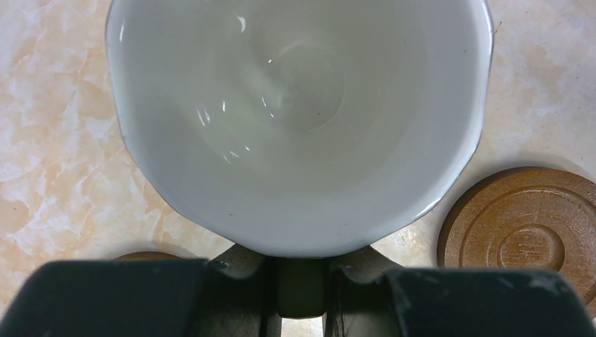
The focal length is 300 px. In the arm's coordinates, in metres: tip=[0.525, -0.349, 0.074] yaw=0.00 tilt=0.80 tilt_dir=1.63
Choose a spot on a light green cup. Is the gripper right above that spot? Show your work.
Light green cup: at (302, 105)
Where the gripper would land: (303, 207)
Offset right in the picture ≈ 0.001 m
Offset up in the picture ≈ 0.047 m
Picture right, in the arm's axes = (cos(yaw), sin(yaw)) = (cos(0.00), sin(0.00)) = (1.000, 0.000)
Picture up, in the arm's axes = (-sin(yaw), cos(yaw)) = (0.000, 1.000)
Move = offset right × picture right + offset up × picture up = 0.001 × (1.000, 0.000) + 0.047 × (0.000, 1.000) = (0.001, 0.047) m
Target = tip + move = (0.525, -0.349) + (0.001, 0.047) = (0.526, -0.302) m
Distance to move = √(0.001² + 0.047²) = 0.047 m
Lined up (within 0.02 m)? 0.047 ≥ 0.02, so no
